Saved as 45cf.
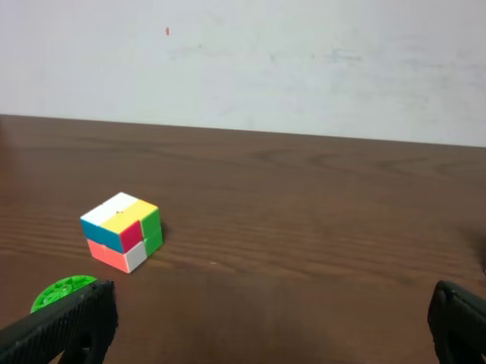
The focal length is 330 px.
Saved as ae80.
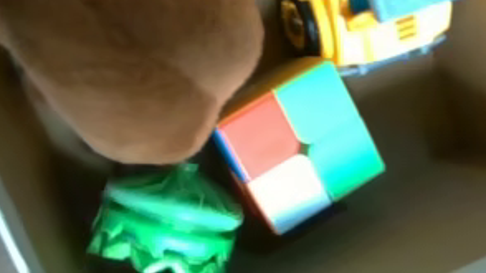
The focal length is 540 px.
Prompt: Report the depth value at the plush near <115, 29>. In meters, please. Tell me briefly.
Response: Looks like 0.151 metres.

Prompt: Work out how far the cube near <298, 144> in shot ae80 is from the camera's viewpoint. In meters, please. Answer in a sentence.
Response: I'd say 0.197 metres.

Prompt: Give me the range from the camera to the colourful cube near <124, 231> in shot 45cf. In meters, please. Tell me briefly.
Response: Approximately 0.296 metres.

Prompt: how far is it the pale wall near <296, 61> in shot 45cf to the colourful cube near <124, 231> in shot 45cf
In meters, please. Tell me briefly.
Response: roughly 0.391 metres

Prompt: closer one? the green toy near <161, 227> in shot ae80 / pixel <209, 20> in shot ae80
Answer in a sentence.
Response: The nearer one is pixel <209, 20> in shot ae80.

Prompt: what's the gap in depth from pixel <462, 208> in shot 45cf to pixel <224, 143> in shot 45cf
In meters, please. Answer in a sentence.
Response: The gap is 0.156 metres.

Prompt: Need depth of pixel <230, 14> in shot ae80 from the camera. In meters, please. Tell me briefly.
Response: 0.164 metres, roughly.

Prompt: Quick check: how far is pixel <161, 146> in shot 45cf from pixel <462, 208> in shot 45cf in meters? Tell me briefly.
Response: Just about 0.459 metres.

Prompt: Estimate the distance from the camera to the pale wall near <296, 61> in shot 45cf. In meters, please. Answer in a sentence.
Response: I'd estimate 0.536 metres.

